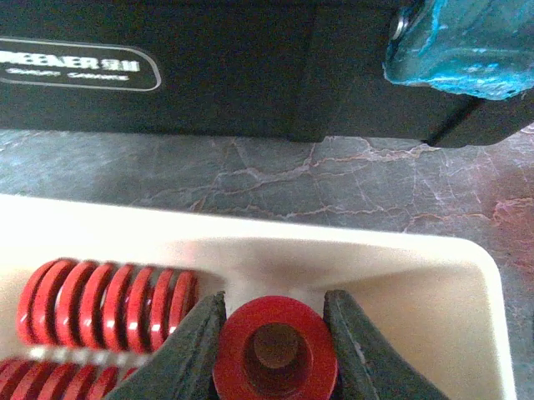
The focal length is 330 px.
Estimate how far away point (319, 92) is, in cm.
11.3
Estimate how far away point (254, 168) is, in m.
0.154
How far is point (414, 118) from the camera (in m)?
0.136
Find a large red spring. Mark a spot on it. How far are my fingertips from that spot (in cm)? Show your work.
Where the fingertips would meet: at (267, 310), depth ≈ 9.6 cm
Large red spring: at (86, 303), depth ≈ 10.1 cm
Forward = object depth − fingertip depth = 10.1 − 9.6 = 0.5 cm
Right of the fingertips ≈ -5.7 cm
Down from the fingertips ≈ 0.0 cm
Straight-line distance = √(forward² + right² + down²) = √(0.5² + (-5.7)² + 0.0²) = 5.7 cm
